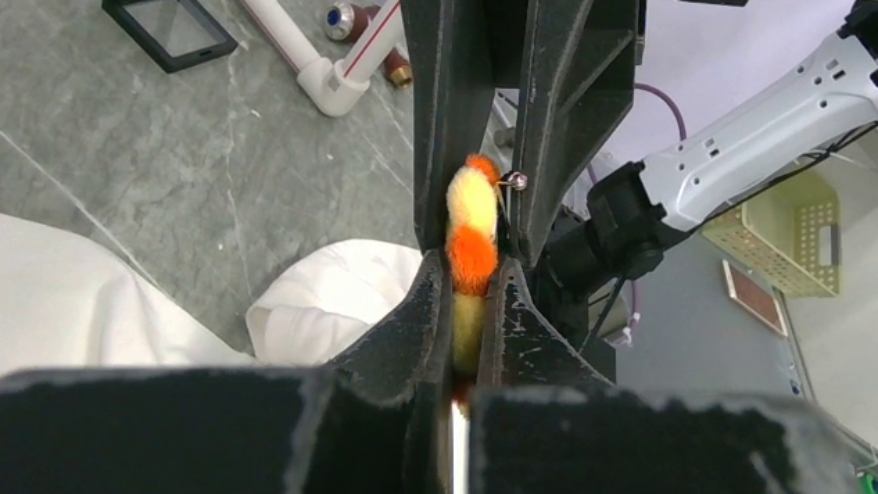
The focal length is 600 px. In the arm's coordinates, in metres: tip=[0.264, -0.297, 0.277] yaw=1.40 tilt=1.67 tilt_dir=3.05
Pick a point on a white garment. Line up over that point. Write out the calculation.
White garment: pixel (35, 303)
Going straight down, the gripper lands at: (481, 266)
Gap right in the image ≈ -0.106 m
Gap up in the image ≈ 0.085 m (measured in the arm's xy plane; from this camera angle, the point appears below the landing spot)
Image right, in the arm's axes = (cos(yaw), sin(yaw)) = (cos(1.40), sin(1.40)) = (0.170, 0.985)
Image up, in the arm's axes = (-sin(yaw), cos(yaw)) = (-0.985, 0.170)
Move = gap right × image right + gap up × image up = -0.106 × (0.170, 0.985) + 0.085 × (-0.985, 0.170) = (-0.102, -0.090) m
New position = tip + move = (0.264, -0.297) + (-0.102, -0.090) = (0.162, -0.387) m
Distance to move = √((-0.102)² + (-0.090)²) = 0.136 m
Lined up before moving (within 0.02 m)? 0.136 ≥ 0.02, so no
